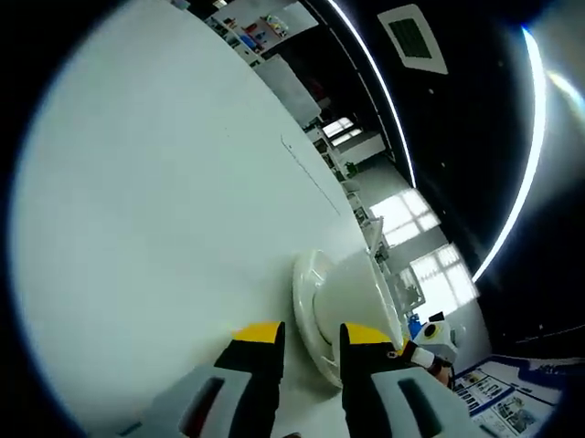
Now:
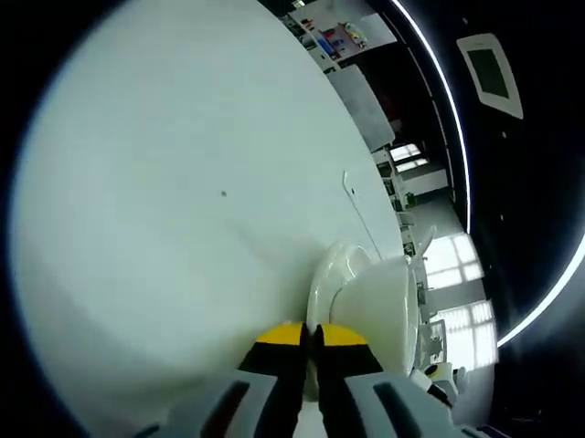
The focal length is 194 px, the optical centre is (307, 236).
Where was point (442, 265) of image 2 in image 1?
[397, 222]
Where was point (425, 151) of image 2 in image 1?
[357, 121]
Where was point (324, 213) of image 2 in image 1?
[276, 156]
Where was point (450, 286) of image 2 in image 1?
[409, 239]
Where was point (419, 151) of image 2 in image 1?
[351, 123]
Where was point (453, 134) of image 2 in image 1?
[383, 101]
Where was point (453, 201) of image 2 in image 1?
[394, 161]
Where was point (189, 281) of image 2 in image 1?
[227, 162]
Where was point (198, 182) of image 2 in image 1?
[219, 129]
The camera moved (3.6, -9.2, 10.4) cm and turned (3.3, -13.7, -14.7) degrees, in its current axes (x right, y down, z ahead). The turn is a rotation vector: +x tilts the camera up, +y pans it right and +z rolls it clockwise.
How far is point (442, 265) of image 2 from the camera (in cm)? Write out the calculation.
Same point in image 1: (397, 222)
Lens distortion: too large to triangulate
Depth by eye ≈ 434.3 cm
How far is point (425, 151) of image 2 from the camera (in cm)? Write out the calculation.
Same point in image 1: (357, 121)
Lens distortion: too large to triangulate
Depth by eye ≈ 469.5 cm
